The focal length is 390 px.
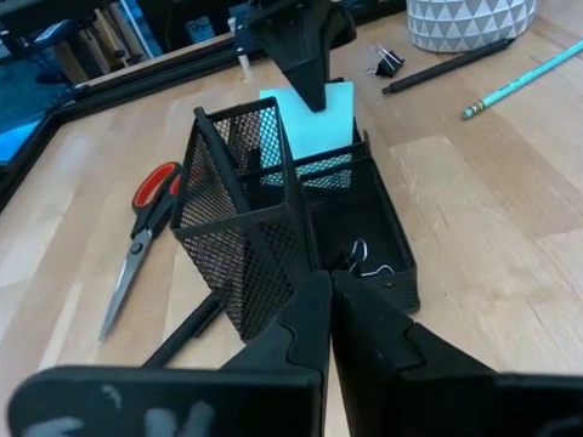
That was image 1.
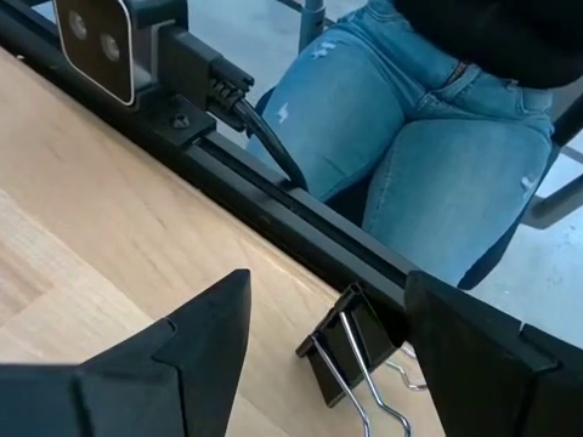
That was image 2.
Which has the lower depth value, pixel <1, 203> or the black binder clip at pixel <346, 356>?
The black binder clip at pixel <346, 356>

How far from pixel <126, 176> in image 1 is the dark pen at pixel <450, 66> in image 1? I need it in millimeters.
353 millimetres

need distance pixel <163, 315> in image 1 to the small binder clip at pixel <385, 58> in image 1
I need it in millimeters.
339 millimetres

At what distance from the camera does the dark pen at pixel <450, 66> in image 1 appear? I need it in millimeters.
393 millimetres

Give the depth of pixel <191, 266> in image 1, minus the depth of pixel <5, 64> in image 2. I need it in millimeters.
120 millimetres

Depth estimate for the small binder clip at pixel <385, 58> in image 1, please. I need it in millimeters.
421 millimetres

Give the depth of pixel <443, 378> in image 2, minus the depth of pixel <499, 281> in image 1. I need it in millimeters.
-135 millimetres

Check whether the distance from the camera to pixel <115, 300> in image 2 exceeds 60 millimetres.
Yes

